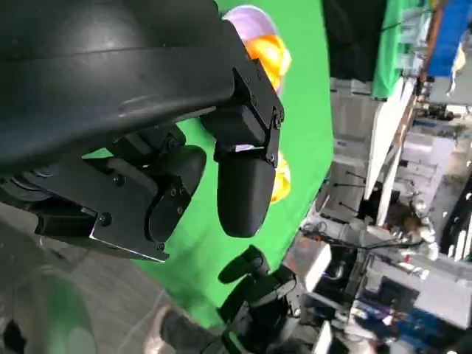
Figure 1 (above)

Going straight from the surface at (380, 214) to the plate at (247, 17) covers 76.0 in.
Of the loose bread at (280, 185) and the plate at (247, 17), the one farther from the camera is the loose bread.
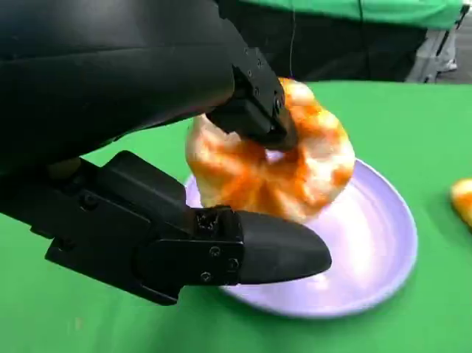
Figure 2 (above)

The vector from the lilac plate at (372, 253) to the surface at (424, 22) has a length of 29.8 in.
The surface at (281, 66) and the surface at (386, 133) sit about 21.8 in from each other.
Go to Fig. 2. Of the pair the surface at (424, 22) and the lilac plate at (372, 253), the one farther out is the surface at (424, 22).
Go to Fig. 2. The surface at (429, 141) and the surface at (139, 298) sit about 15.2 in from each other.
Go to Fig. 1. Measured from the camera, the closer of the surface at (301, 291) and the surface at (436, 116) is the surface at (301, 291).
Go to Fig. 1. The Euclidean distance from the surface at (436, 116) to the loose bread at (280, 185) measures 169.0 in.
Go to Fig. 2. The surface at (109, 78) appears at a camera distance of 2.2 in.
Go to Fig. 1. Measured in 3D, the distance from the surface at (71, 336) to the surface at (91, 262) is 32.6 in.
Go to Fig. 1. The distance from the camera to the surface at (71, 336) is 14.5 in.
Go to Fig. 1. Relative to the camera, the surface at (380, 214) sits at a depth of 78.7 in.
